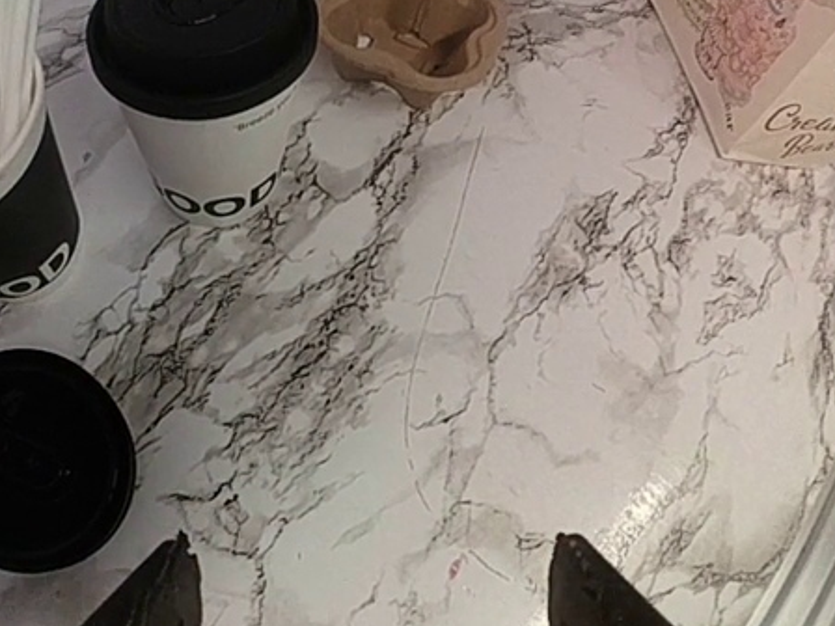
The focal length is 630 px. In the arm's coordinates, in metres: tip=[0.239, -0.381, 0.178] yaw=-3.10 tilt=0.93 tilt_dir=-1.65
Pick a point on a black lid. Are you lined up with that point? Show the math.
Black lid: pixel (204, 27)
Spot straight below the gripper: (312, 562)
Offset right in the image ≈ -0.049 m
Offset up in the image ≈ 0.166 m
Image right, in the arm's axes = (cos(yaw), sin(yaw)) = (cos(-3.10), sin(-3.10)) = (-0.999, -0.042)
Image up, in the arm's axes = (-sin(yaw), cos(yaw)) = (0.042, -0.999)
Move = offset right * image right + offset up * image up = -0.049 * (-0.999, -0.042) + 0.166 * (0.042, -0.999) = (0.056, -0.164) m
Goal = tip + move = (0.239, -0.381) + (0.056, -0.164) = (0.295, -0.545) m
Length of the move = sqrt(0.056^2 + (-0.164)^2) = 0.173 m
Lined up (within 0.02 m)? 0.173 >= 0.02, so no
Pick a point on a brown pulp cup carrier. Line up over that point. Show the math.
Brown pulp cup carrier: pixel (412, 13)
Spot straight below the gripper: (312, 562)
Offset right in the image ≈ 0.053 m
Offset up in the image ≈ 0.304 m
Image right, in the arm's axes = (cos(yaw), sin(yaw)) = (cos(-3.10), sin(-3.10)) = (-0.999, -0.042)
Image up, in the arm's axes = (-sin(yaw), cos(yaw)) = (0.042, -0.999)
Move = offset right * image right + offset up * image up = 0.053 * (-0.999, -0.042) + 0.304 * (0.042, -0.999) = (-0.040, -0.306) m
Goal = tip + move = (0.239, -0.381) + (-0.040, -0.306) = (0.199, -0.687) m
Length of the move = sqrt((-0.040)^2 + (-0.306)^2) = 0.309 m
Lined up to begin with (within 0.02 m)? 0.309 >= 0.02, so no
